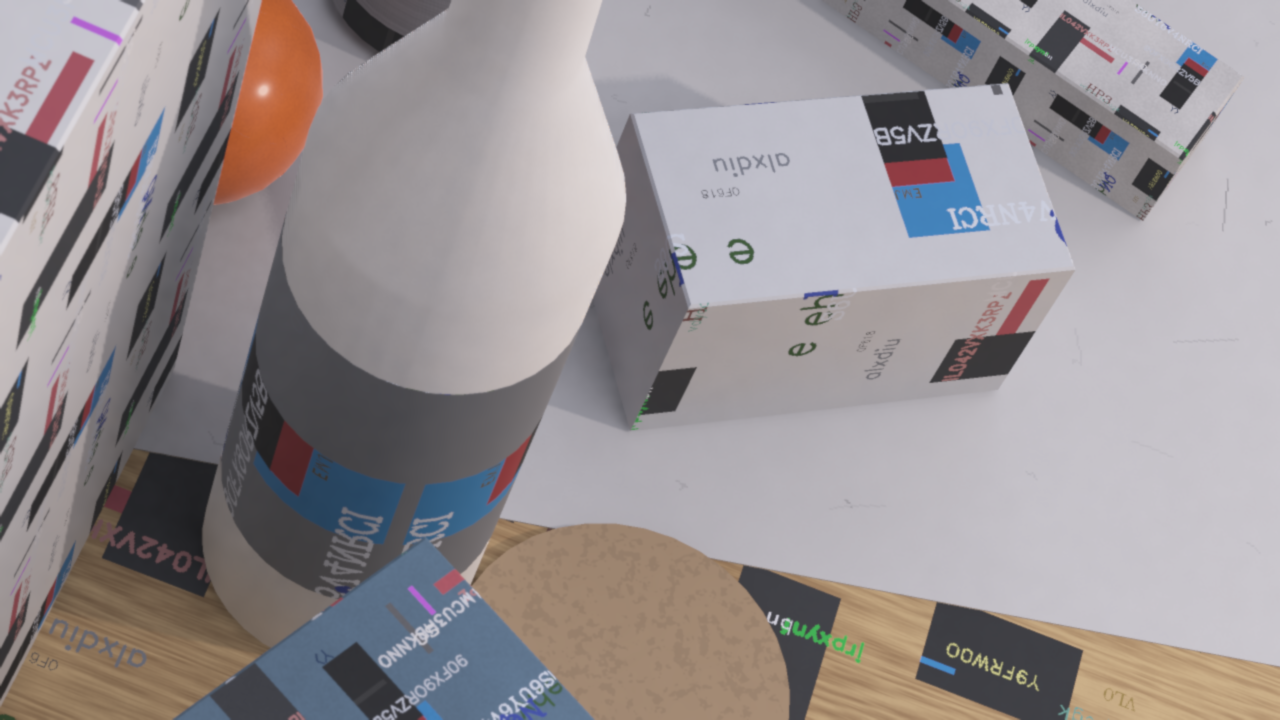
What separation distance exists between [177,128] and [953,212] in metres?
0.278

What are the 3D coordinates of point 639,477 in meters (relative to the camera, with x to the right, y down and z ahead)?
(0.000, 0.034, 0.969)

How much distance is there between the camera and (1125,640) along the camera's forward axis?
0.981 m

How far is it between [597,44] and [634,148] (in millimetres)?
107

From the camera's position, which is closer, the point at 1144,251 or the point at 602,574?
the point at 602,574

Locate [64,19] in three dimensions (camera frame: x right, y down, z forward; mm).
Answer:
(-109, -64, 636)

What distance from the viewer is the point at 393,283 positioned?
758mm

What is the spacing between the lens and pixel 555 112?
736mm

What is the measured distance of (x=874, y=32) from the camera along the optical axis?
42.20 inches

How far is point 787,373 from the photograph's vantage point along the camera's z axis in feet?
3.177

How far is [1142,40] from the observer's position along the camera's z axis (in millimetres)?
1052

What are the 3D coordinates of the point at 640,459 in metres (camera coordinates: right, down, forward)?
(0.000, 0.029, 0.972)

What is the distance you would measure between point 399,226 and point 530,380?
2.64 inches

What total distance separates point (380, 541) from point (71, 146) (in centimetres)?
24.1

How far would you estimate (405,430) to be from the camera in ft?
2.643

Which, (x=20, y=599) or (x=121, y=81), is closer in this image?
(x=121, y=81)

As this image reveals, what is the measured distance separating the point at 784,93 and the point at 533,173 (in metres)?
0.322

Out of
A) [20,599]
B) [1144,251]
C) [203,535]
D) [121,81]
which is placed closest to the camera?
[121,81]

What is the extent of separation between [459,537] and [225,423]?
11.0cm

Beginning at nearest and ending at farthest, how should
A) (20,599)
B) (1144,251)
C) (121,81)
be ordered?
(121,81) < (20,599) < (1144,251)

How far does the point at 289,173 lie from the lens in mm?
994

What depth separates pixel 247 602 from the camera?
90.4 centimetres
